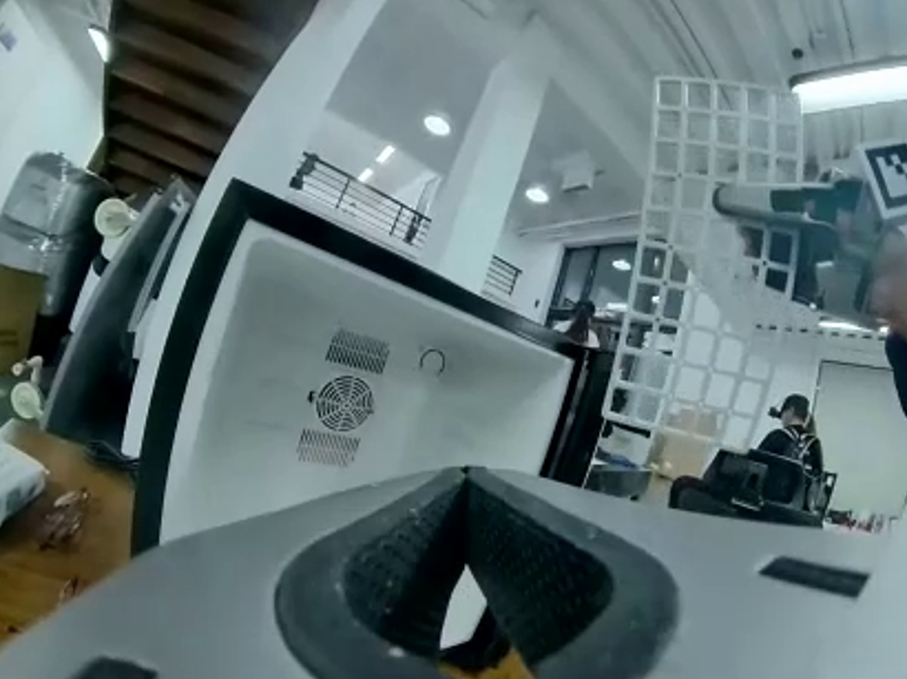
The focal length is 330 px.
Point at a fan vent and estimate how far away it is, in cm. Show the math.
Location: (355, 350)
Edges: (331, 344), (385, 358)
Size in the image = sqrt((385 - 331)**2 + (358 - 344)**2) = 56 px
Physical size ~ 8.3 cm
Distance from the camera = focal length * physical size / size in the image = 330 * 8.3 / 56 = 48.9 cm
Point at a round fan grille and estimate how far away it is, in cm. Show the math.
Location: (346, 403)
Edges: (324, 424), (365, 383)
Size in the image = sqrt((365 - 324)**2 + (424 - 383)**2) = 58 px
Physical size ~ 8.5 cm
Distance from the camera = focal length * physical size / size in the image = 330 * 8.5 / 58 = 48.4 cm
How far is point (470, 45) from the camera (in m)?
1.507
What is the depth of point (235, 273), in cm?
21.0
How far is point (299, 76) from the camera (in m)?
1.145
